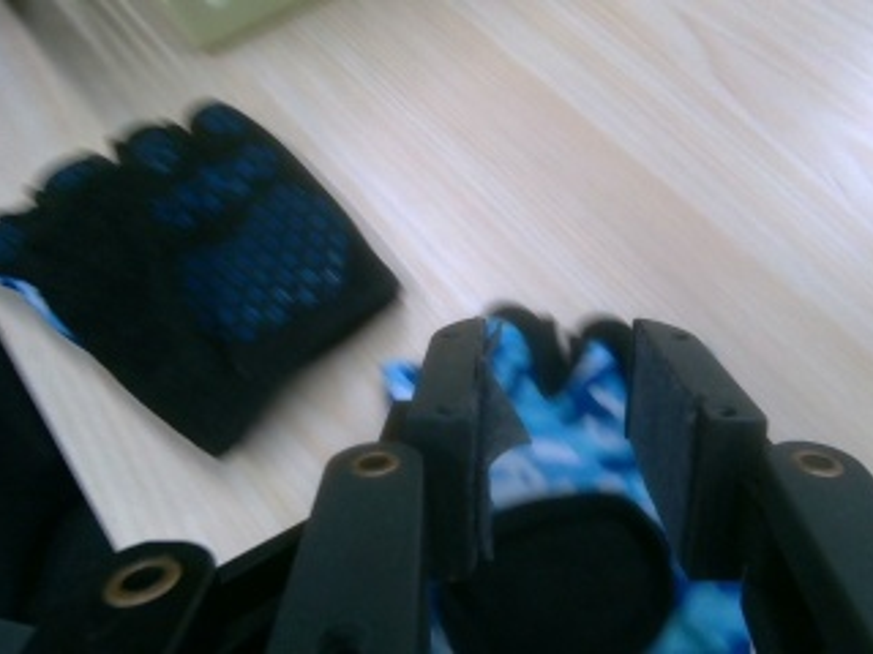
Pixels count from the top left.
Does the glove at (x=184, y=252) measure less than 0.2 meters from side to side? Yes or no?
yes
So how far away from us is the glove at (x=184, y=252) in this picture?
173 millimeters
